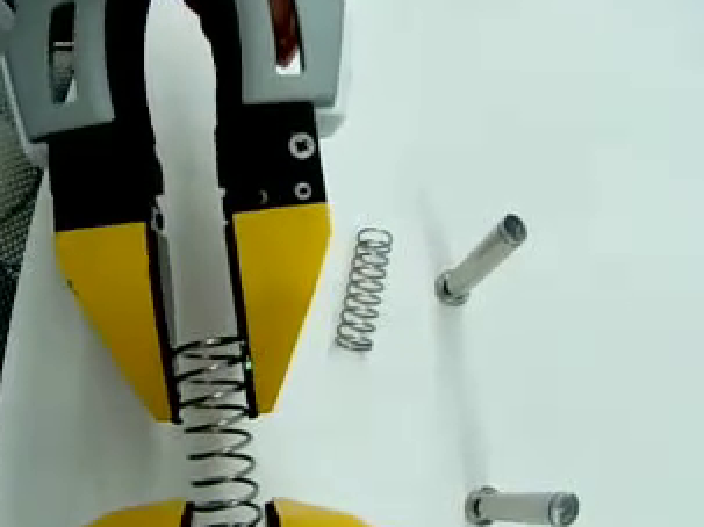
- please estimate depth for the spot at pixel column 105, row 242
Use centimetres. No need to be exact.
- about 9 cm
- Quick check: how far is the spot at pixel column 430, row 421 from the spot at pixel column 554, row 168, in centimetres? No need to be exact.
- about 17 cm
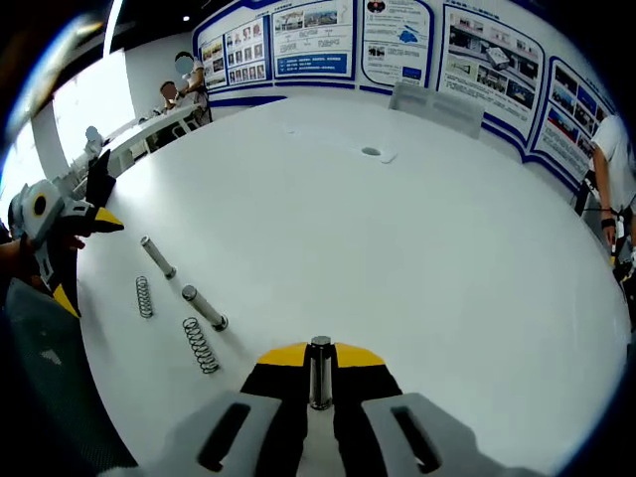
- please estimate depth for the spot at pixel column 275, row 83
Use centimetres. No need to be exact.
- about 211 cm
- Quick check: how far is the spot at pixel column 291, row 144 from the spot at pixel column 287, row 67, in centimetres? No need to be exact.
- about 245 cm
